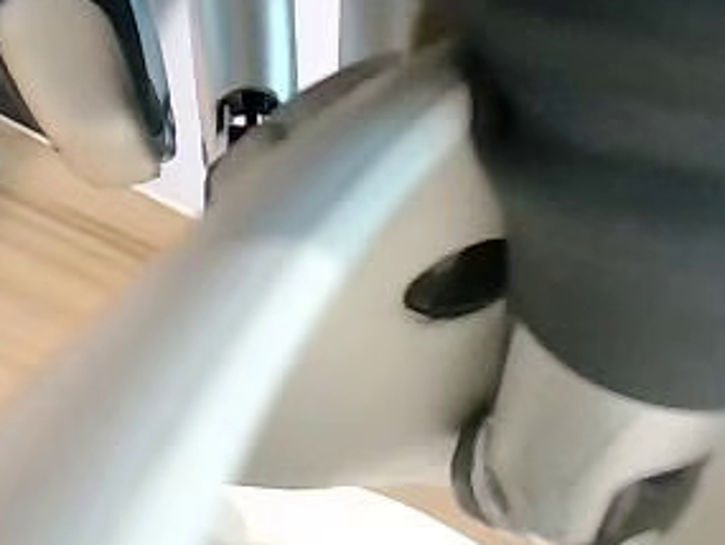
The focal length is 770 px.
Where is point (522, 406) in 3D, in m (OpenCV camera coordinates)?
(0.017, 0.014, 0.084)

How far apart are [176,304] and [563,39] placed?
3.3 centimetres

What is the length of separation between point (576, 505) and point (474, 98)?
0.159 feet

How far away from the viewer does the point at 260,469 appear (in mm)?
91

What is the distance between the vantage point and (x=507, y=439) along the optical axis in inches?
3.51

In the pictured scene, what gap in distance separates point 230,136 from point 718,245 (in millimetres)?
90

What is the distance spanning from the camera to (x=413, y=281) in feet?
0.252

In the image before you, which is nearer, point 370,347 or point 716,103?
point 716,103

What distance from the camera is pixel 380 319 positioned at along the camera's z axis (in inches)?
3.11

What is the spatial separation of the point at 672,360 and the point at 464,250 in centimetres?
2.1

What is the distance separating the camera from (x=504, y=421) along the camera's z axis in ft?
0.291

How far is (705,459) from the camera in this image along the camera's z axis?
0.085 metres

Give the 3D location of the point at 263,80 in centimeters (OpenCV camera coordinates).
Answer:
(-1.7, -3.3, 12.8)

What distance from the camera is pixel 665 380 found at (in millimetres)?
71

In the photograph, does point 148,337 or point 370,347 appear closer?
point 148,337

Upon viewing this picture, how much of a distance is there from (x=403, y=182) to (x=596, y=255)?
0.017 meters

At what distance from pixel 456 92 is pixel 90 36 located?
0.057m

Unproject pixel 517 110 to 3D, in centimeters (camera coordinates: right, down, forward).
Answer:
(1.2, -1.3, 6.2)

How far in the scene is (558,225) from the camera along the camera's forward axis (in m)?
0.065

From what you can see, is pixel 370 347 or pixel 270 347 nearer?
pixel 270 347

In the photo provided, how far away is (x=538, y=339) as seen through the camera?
0.253 ft
